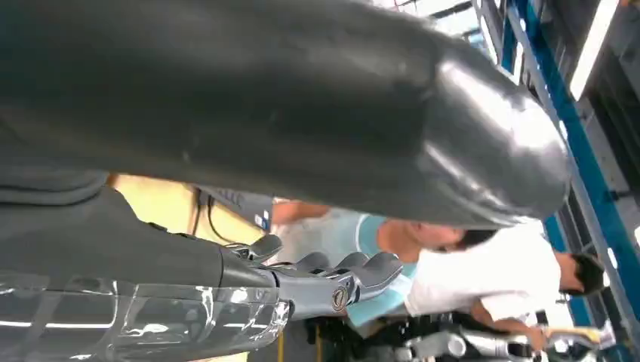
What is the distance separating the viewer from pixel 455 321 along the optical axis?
1.99 m

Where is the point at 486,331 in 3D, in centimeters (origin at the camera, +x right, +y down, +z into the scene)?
(96.7, 86.6, 188.8)

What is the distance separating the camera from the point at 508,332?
1856 mm

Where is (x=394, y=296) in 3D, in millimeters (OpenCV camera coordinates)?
(221, 338, 974)

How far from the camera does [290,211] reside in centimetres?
111.7

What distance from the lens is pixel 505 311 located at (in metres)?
1.75

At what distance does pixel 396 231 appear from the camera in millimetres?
1001

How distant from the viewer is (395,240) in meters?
1.01

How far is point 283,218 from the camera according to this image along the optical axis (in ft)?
3.69

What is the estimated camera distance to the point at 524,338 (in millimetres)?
1819

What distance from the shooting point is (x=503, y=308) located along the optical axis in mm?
1754
